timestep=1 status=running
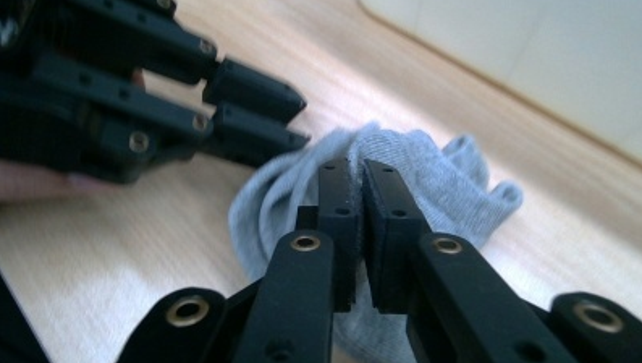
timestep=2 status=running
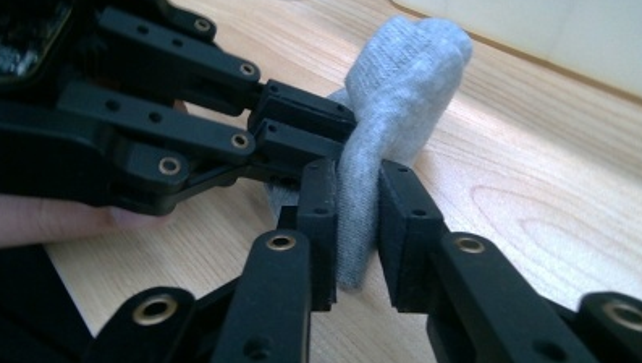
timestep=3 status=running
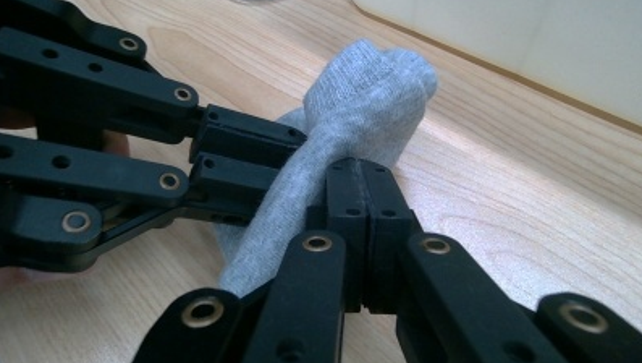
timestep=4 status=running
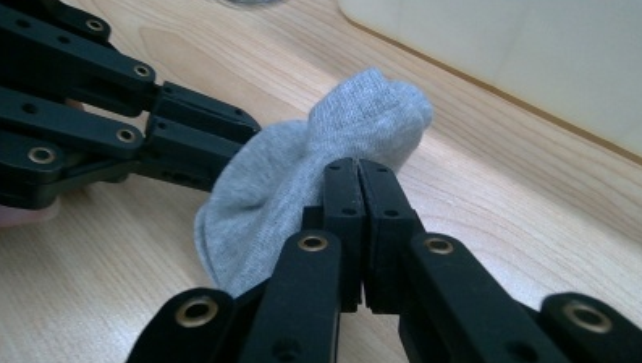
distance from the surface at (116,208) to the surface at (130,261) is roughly 1.1 inches
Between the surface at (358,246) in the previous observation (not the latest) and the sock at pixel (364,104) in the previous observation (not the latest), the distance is 1.4 inches.
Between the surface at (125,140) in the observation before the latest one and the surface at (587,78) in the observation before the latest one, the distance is 7.0 inches.
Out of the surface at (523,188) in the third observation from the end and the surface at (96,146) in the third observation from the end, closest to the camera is the surface at (96,146) in the third observation from the end.
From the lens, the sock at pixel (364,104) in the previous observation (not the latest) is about 3.4 inches away.
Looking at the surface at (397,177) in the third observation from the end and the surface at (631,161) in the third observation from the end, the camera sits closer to the surface at (397,177) in the third observation from the end.
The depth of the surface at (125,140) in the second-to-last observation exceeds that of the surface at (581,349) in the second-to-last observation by 2.9 inches.
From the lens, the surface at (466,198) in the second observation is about 5.5 inches away.
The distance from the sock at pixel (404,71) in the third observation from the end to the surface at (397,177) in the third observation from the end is 1.1 inches.
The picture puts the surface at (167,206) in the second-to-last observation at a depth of 3.5 inches.
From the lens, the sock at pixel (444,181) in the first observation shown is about 4.4 inches away.
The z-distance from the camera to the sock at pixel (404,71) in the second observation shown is 3.6 inches.
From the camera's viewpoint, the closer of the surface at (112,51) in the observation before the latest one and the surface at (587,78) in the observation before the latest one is the surface at (112,51) in the observation before the latest one.
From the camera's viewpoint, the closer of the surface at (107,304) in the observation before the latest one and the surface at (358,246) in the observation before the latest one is the surface at (358,246) in the observation before the latest one.
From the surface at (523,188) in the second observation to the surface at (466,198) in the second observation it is 0.9 inches.
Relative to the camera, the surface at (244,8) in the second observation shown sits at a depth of 9.2 inches.
